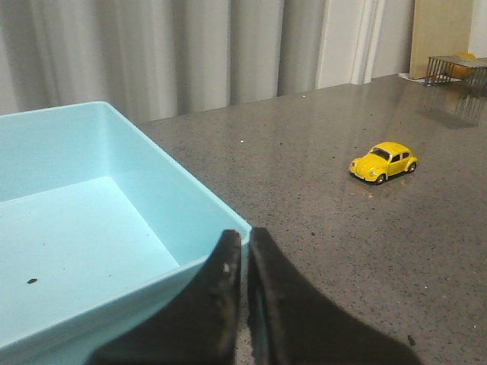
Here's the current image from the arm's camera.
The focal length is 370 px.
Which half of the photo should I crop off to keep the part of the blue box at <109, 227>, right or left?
right
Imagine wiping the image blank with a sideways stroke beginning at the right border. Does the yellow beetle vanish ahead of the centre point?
yes
